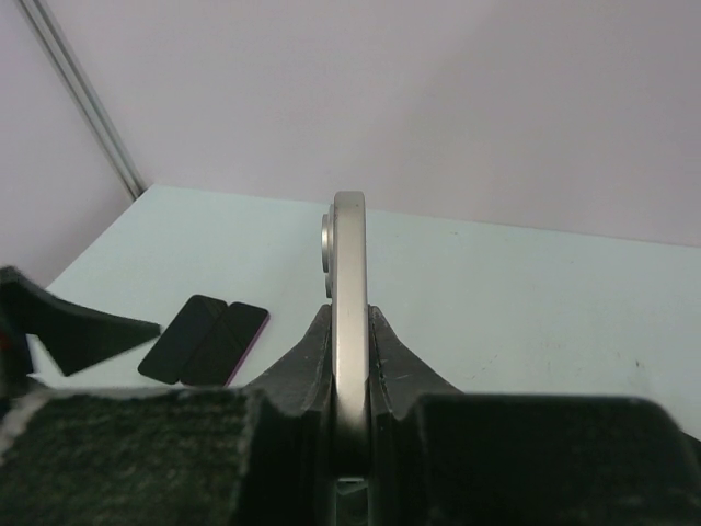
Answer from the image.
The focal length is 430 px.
Measured from the camera, the farther of pixel (550, 259) and pixel (2, 302) is pixel (550, 259).
Looking through the camera, pixel (144, 375) is about 598 mm away.
Along the camera's viewing axis, pixel (496, 84) is 582 mm out.
The range from the camera to pixel (82, 92) is 800 mm.
